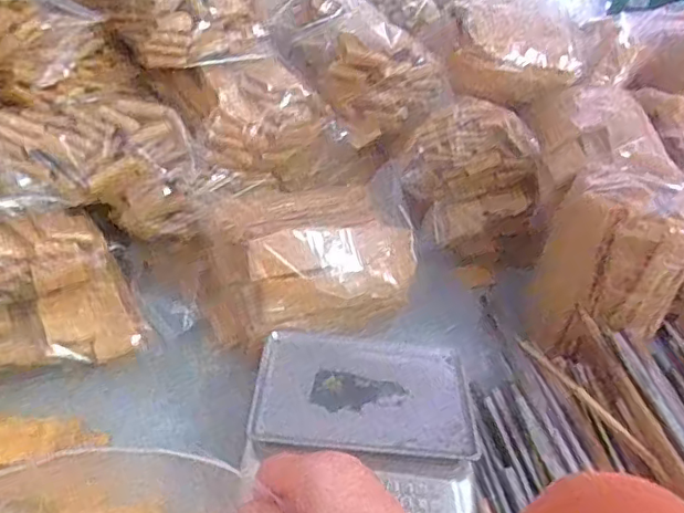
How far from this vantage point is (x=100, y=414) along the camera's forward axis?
1.033 metres

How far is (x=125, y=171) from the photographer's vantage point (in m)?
1.134

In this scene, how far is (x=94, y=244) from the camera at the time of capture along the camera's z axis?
3.569ft

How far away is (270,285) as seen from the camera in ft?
3.631

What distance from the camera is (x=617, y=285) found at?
1.152 meters

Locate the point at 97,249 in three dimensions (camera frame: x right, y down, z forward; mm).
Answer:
(-431, -13, 1096)

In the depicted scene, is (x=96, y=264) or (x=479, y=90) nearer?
(x=96, y=264)

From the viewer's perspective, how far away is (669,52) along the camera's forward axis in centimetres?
166.0

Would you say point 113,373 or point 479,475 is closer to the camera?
point 479,475

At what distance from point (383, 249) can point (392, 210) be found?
12.9cm

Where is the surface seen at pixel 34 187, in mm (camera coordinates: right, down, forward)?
(-524, -118, 1061)

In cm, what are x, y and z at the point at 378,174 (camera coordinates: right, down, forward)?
(7.9, -17.8, 134.0)

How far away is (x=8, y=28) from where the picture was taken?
43.40 inches

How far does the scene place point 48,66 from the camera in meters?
1.106

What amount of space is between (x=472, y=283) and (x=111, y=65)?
0.924 metres

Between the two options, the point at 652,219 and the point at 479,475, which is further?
the point at 652,219

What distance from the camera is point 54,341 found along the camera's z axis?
104.4 centimetres

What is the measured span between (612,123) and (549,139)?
0.137 m

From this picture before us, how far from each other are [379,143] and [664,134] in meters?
0.771

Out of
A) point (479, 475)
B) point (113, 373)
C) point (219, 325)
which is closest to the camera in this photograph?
point (479, 475)

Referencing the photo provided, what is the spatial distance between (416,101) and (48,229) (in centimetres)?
81.5

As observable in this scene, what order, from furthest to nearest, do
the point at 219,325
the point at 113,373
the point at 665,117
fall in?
the point at 665,117 → the point at 219,325 → the point at 113,373

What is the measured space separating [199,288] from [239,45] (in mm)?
532
